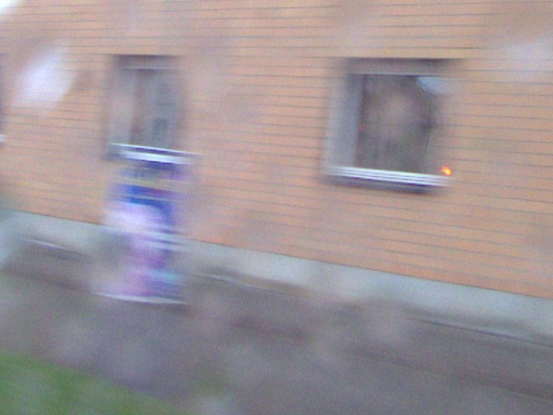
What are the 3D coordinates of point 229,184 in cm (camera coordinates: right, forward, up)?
(-67, 1041, 30)

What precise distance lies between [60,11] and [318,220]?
221 inches

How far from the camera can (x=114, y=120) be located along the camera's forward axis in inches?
458

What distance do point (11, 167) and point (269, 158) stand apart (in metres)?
4.87

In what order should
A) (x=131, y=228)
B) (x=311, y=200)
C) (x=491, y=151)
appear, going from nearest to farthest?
(x=131, y=228) < (x=491, y=151) < (x=311, y=200)

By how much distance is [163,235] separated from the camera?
8202 mm

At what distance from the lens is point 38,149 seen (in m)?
12.1

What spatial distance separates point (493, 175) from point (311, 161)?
2.28 meters

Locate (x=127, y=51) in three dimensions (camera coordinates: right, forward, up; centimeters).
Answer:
(-226, 1132, 226)

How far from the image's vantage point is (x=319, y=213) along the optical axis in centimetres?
979

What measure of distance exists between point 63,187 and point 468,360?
710cm

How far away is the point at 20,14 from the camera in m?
12.4

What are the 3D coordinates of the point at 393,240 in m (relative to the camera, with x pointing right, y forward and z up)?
(1.40, 9.34, -0.39)

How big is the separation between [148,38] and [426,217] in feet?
16.0

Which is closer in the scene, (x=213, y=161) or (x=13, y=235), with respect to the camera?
(x=213, y=161)

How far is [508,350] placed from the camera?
320 inches

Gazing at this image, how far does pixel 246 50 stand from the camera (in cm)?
1038

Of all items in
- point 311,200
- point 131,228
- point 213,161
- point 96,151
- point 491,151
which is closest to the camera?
point 131,228

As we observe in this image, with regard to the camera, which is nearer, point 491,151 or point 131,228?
point 131,228

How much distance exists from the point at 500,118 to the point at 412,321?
2.46 meters

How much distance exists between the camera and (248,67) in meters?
10.3

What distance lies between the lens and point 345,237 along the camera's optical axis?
31.5 feet

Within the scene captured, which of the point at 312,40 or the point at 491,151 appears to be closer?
the point at 491,151
